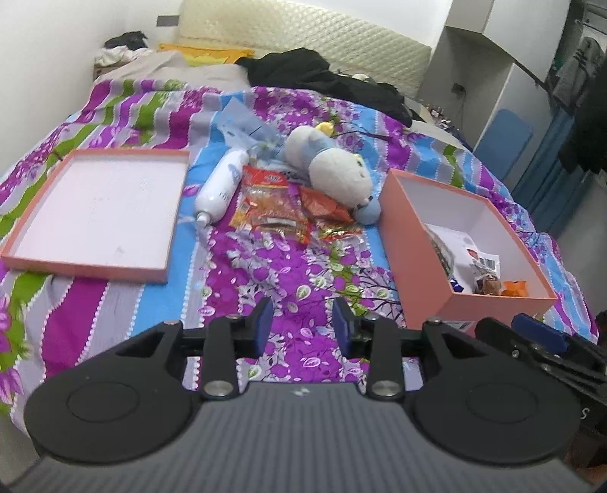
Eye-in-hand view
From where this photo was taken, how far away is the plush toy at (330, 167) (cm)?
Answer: About 52.0 centimetres
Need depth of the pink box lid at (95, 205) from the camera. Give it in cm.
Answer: About 42.6 centimetres
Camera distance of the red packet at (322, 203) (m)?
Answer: About 0.543 metres
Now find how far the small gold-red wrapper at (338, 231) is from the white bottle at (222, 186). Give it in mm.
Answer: About 233 millimetres
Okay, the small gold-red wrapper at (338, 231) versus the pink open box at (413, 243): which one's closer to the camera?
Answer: The pink open box
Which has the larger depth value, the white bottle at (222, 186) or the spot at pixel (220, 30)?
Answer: The spot at pixel (220, 30)
